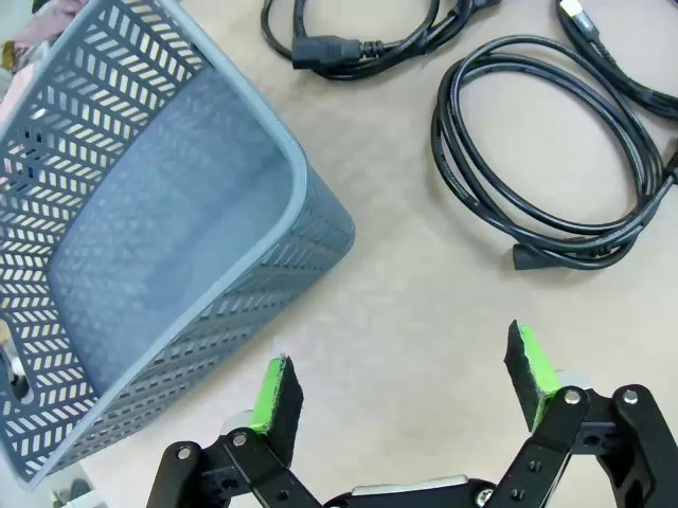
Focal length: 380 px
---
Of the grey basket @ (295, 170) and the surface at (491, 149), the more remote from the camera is the surface at (491, 149).
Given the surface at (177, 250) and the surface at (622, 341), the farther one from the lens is the surface at (177, 250).
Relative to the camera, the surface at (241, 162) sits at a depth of 268 millimetres.
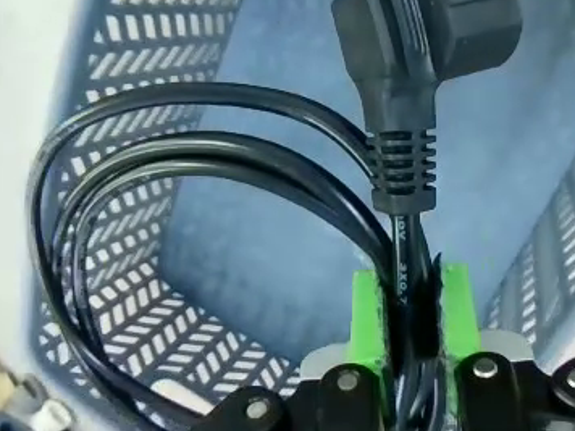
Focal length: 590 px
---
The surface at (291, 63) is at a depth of 317 millimetres.
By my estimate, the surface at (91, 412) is 299 millimetres from the camera.
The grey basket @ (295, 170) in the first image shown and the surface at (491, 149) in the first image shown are 159 millimetres apart.
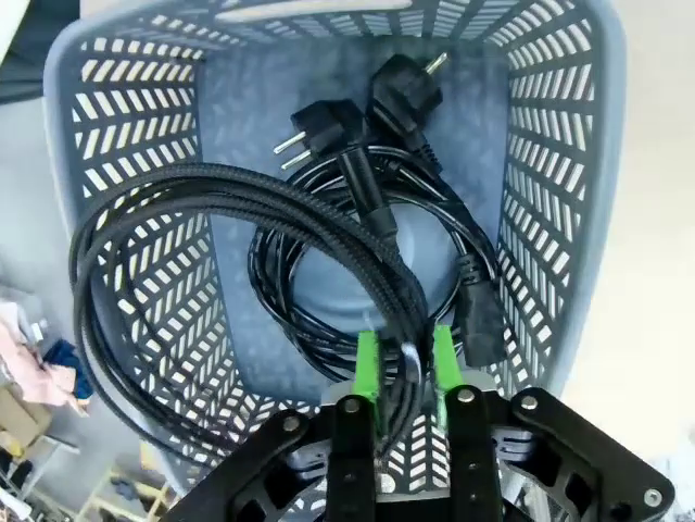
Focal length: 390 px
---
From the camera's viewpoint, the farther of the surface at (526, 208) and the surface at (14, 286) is the surface at (14, 286).
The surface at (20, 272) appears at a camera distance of 1621 millimetres.
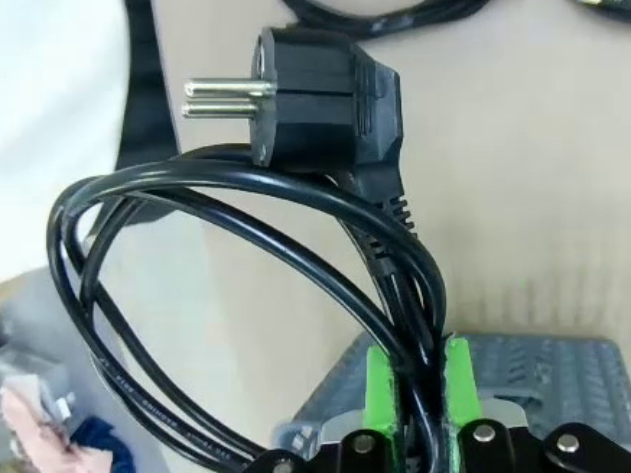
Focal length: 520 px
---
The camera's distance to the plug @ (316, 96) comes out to 116 millimetres.
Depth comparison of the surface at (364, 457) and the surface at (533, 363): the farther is the surface at (533, 363).
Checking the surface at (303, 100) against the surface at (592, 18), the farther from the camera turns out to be the surface at (592, 18).
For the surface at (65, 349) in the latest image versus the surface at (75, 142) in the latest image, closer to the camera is the surface at (75, 142) in the latest image.
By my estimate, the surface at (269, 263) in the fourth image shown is 399 millimetres from the camera.
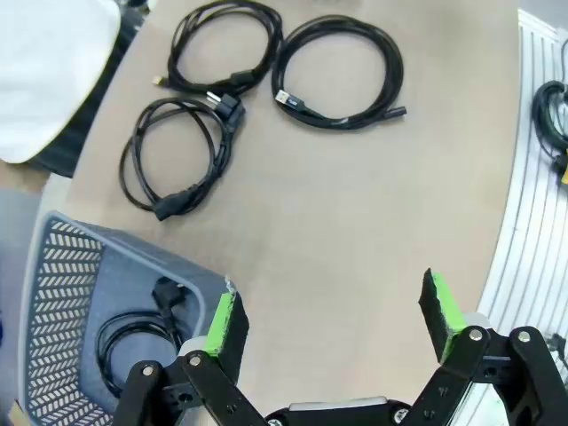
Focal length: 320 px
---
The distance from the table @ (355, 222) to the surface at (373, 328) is 126 millimetres.
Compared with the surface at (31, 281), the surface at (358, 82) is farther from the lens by 93 millimetres.
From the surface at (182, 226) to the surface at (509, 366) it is 375 millimetres.
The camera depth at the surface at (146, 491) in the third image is 2148 millimetres.
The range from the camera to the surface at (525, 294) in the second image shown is 246 millimetres.
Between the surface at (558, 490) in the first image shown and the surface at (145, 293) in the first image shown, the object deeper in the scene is the surface at (145, 293) in the first image shown.
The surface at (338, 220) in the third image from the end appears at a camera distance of 131 millimetres.
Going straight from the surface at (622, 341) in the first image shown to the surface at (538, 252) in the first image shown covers 91 millimetres.
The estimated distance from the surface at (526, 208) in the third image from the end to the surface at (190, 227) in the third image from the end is 208 millimetres.
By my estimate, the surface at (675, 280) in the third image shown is 237 millimetres from the camera.
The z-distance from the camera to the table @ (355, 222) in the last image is 363 millimetres.
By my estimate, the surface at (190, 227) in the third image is 251 millimetres from the camera.
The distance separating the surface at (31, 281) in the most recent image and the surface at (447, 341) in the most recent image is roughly 399 millimetres.
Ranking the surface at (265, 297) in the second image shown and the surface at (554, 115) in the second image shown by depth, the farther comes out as the surface at (265, 297) in the second image shown.
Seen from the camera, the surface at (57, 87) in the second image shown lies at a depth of 237 millimetres.
